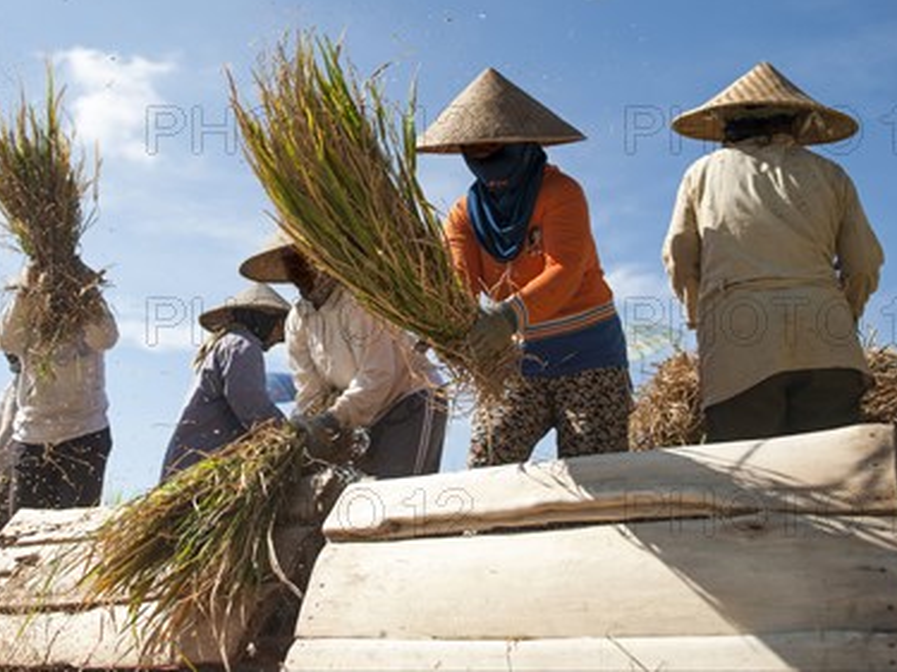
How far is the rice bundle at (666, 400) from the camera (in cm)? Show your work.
Opposite edges: (675, 352), (674, 446)
True size ≈ 33.7 cm
Apparent size = sqrt((675 - 674)^2 + (446 - 352)^2) = 94 px
Focal length ≈ 1290 px
Depth = focal length * true size / apparent size = 1290 * 33.7 / 94 = 462.5 cm
